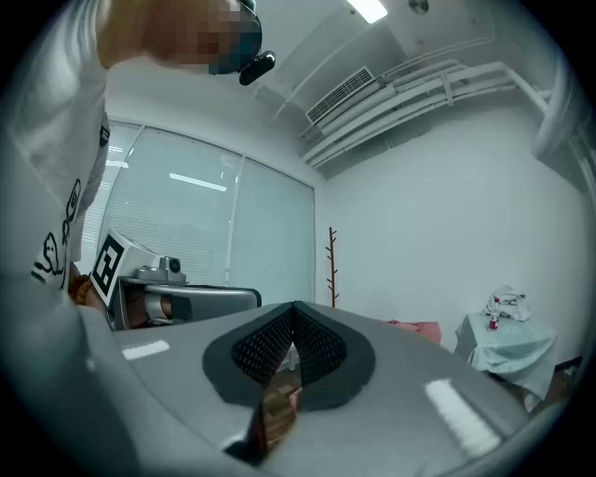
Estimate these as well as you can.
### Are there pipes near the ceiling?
Yes, white pipes run along the wall near the ceiling.

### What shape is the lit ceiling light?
The lit ceiling light is rectangular.

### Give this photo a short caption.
Fisheye gripper view of a white-walled room

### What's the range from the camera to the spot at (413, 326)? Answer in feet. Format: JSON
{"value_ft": 2.1}

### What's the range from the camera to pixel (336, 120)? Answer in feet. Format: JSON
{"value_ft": 4.5}

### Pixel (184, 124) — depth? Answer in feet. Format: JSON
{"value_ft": 3.3}

